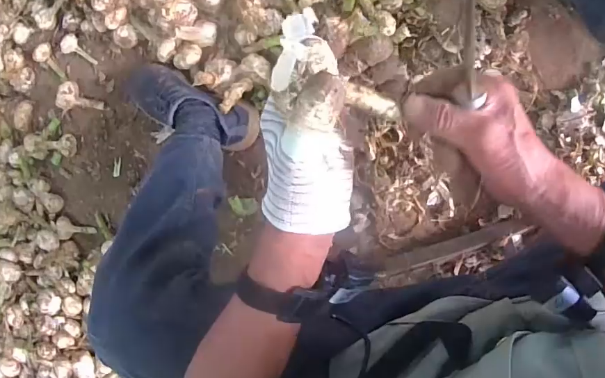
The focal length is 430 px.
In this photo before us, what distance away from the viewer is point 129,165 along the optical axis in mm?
827

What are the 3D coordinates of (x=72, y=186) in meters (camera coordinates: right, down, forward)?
(-0.522, 0.013, 0.874)

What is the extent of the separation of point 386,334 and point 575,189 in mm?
243

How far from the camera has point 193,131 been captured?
0.622 m

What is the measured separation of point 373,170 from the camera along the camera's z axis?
2.318ft

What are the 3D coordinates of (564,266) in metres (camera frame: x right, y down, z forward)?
(0.198, 0.068, 0.282)

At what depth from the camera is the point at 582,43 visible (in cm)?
60.5

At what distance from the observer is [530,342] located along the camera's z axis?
289mm

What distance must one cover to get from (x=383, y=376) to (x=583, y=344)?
0.688 ft

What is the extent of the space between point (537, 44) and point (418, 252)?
1.382ft

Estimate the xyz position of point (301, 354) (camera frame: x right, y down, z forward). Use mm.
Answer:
(-3, 180, 436)

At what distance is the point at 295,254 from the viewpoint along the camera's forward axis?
0.306 m

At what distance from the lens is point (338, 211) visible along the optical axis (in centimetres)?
32.2

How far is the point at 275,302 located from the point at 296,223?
0.244 feet

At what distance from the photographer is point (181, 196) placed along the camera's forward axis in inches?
20.05

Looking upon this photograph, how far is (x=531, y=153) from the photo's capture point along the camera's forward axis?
27.0 cm
